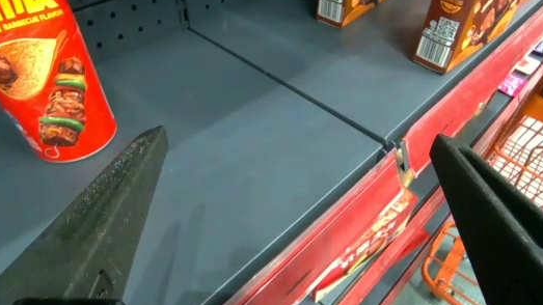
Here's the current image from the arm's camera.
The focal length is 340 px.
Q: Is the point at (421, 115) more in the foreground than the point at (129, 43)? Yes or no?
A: yes
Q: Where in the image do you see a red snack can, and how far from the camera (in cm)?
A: (33, 63), 21.2 centimetres
